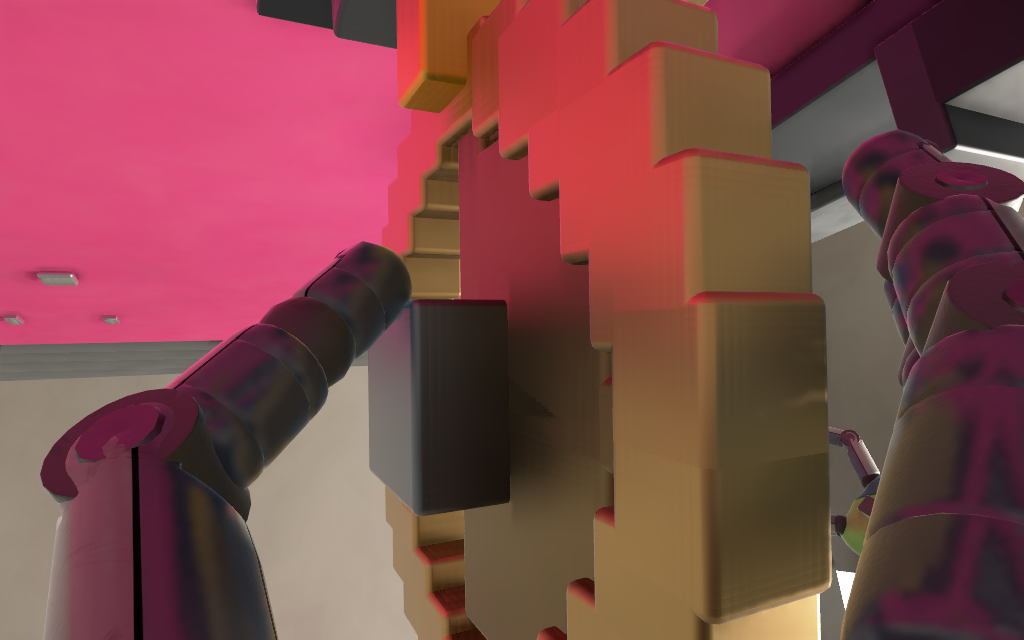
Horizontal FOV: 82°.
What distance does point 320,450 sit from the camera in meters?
1.648

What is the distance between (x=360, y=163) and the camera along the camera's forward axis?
0.374 meters

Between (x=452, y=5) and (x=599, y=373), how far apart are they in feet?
0.306

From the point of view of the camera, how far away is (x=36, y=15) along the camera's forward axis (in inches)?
9.23

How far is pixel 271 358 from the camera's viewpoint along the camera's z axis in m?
0.095

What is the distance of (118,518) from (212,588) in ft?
0.051

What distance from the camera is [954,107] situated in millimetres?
250

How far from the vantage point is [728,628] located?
0.235ft

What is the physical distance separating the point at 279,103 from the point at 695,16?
0.880ft

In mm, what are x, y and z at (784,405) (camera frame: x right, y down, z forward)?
(34, 11, 74)

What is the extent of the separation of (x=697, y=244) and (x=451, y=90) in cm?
9.0

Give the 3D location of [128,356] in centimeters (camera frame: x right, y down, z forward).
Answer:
(-51.8, 4.9, 80.1)

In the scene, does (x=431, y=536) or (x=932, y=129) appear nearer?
(x=431, y=536)

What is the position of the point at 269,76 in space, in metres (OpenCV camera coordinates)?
(-0.117, -0.117, 0.285)

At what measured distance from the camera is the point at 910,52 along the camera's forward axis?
10.16 inches

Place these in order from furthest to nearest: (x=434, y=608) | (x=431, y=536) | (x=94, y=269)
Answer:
(x=94, y=269) > (x=431, y=536) > (x=434, y=608)

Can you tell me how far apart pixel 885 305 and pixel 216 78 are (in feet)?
8.004

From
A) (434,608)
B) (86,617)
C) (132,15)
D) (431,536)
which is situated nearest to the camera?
(86,617)

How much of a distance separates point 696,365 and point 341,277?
0.232 feet

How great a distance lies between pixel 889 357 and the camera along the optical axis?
217.7 cm

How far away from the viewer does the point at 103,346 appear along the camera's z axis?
0.737m

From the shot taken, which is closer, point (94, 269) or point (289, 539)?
point (94, 269)

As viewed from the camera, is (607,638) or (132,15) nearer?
(607,638)
